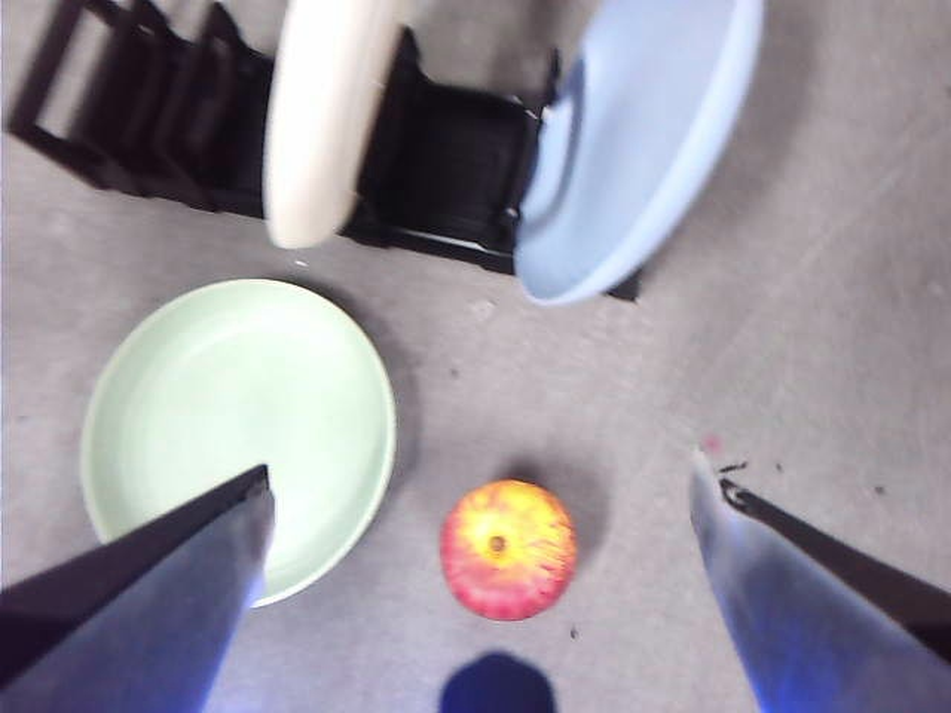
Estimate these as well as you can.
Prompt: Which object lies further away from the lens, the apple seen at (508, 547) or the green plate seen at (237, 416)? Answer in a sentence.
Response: Between the apple seen at (508, 547) and the green plate seen at (237, 416), the greater distance from the camera belongs to the green plate.

